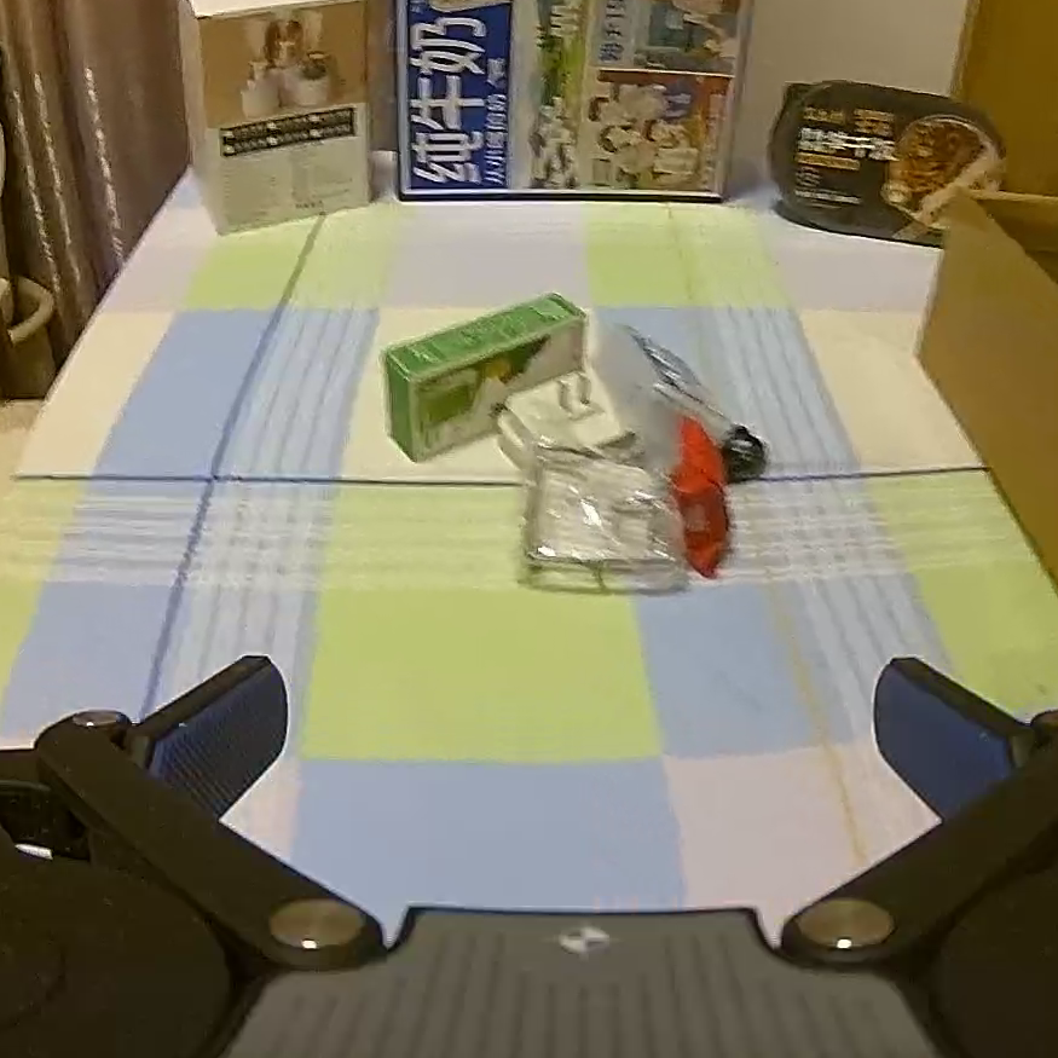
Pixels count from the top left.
> Should the operator aim the camera further left or right to frame the red sachet seen at (700, 501) in the middle?
right
> Is the red sachet seen at (700, 501) farther from the right or left edge of the photo?
left
